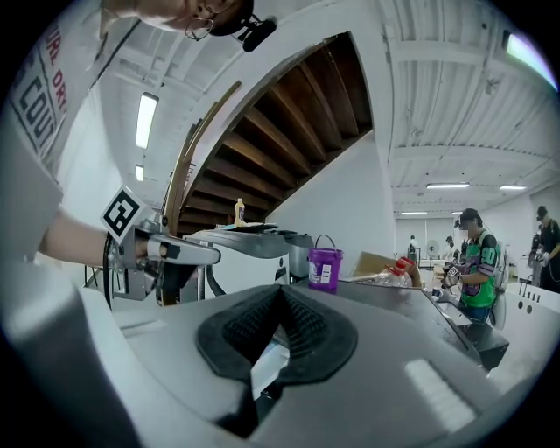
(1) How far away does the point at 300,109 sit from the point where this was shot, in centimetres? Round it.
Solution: approx. 103 centimetres
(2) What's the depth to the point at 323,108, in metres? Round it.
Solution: approx. 0.99 metres
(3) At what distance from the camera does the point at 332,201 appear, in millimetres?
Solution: approx. 1628 millimetres
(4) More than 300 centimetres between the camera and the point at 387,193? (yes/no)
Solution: no
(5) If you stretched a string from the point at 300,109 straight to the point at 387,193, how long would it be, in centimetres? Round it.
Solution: approx. 141 centimetres
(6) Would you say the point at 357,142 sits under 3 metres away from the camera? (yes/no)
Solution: yes
